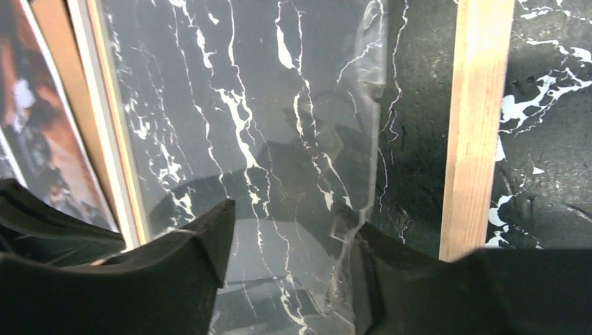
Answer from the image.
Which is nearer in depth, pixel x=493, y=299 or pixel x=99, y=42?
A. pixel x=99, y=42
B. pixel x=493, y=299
B.
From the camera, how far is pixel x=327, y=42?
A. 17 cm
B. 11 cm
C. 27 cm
A.
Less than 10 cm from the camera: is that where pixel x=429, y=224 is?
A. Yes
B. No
B.
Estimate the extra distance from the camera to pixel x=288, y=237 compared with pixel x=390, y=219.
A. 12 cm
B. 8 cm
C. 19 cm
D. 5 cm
D.
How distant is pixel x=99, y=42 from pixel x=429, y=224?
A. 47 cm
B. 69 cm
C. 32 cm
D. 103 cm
C.
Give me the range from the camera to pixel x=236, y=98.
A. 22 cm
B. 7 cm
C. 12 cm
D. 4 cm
A.
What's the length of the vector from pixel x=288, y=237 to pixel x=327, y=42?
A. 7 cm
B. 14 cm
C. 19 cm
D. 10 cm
B.
